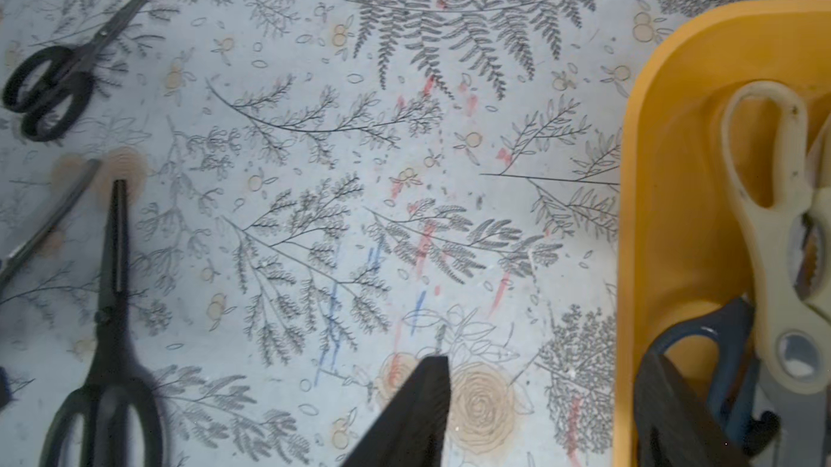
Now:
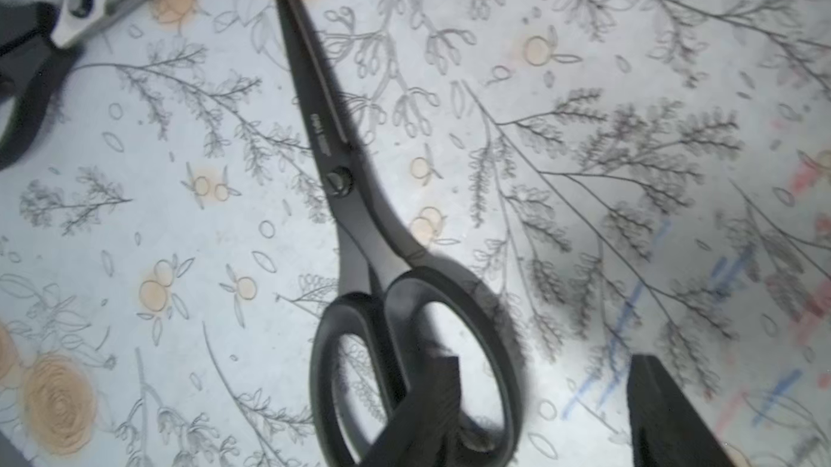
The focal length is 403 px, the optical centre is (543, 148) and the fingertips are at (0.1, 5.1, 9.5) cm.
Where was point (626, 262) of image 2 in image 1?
[325, 274]
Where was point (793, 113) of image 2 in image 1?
[381, 161]
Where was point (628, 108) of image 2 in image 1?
[306, 192]
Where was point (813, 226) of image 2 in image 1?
[407, 211]
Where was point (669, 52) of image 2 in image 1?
[318, 156]
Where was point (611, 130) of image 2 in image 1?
[300, 207]
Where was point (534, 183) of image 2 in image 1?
[269, 253]
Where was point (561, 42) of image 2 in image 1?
[266, 173]
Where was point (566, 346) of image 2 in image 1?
[306, 339]
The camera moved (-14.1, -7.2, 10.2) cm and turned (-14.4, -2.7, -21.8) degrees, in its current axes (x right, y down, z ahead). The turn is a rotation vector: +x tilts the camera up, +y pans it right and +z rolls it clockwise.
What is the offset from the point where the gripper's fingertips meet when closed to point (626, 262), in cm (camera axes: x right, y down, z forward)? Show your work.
In image 1: (325, 274)
Lens distortion: small
With the camera's turn undone = (325, 274) rotated by (14.4, 2.7, 21.8) degrees = (342, 88)
Shift in x = 342 − 626 = -284 px
Pixels from centre = 342 − 543 = -201 px
Depth = (focal length × move right − pixels from centre × move ahead) / shift = (403 × (-14.1) − (-201) × 10.2) / (-284) = (-5682.3 − (-2050.2)) / (-284) = -3632.1 / (-284) = 12.8 cm
Right of the camera ≈ 2.6 cm
Down from the camera ≈ 3.4 cm
Offset = (right, down, depth) − fingertips = (2.6, 3.4, 12.8) − (0.1, 5.1, 9.5) = (2.5, -1.7, 3.3) cm
Between the fingers? no
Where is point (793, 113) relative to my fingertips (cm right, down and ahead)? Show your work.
In image 1: (381, 161)
Lens distortion: small
With the camera's turn undone = (381, 161) rotated by (14.4, 2.7, 21.8) degrees = (422, 1)
Shift in x = 422 − 793 = -371 px
Pixels from centre = 422 − 543 = -121 px
Depth = (focal length × move right − pixels from centre × move ahead) / shift = (403 × (-14.1) − (-121) × 10.2) / (-371) = (-5682.3 − (-1234.2)) / (-371) = -4448.1 / (-371) = 12.0 cm
Right of the camera = (x − centre x) × depth / focal length = (793 − 543) × 12.0 / 403 = 7.4 cm
Down from the camera = (y − centre y) × depth / focal length = (113 − 148) × 12.0 / 403 = -1.0 cm
Offset = (right, down, depth) − fingertips = (7.4, -1.0, 12.0) − (0.1, 5.1, 9.5) = (7.3, -6.1, 2.5) cm
Between the fingers? no
